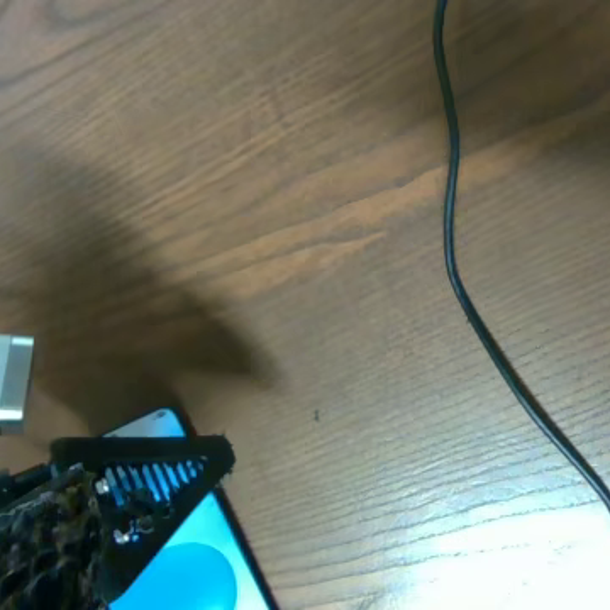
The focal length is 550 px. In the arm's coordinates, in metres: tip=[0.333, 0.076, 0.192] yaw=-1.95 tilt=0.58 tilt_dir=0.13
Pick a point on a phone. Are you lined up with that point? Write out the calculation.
Phone: pixel (202, 575)
Spot straight below the gripper: (474, 396)
Offset right in the picture ≈ -0.153 m
Offset up in the picture ≈ -0.107 m
Picture right, in the arm's axes = (cos(yaw), sin(yaw)) = (cos(-1.95), sin(-1.95)) = (-0.370, -0.929)
Picture up, in the arm's axes = (-sin(yaw), cos(yaw)) = (0.929, -0.370)
Move = offset right · picture right + offset up · picture up = -0.153 · (-0.370, -0.929) + (-0.107) · (0.929, -0.370) = (-0.043, 0.182) m
New position = tip + move = (0.333, 0.076) + (-0.043, 0.182) = (0.290, 0.258) m
Distance to move = √((-0.043)² + 0.182²) = 0.187 m
Lined up (within 0.02 m)? 0.187 ≥ 0.02, so no
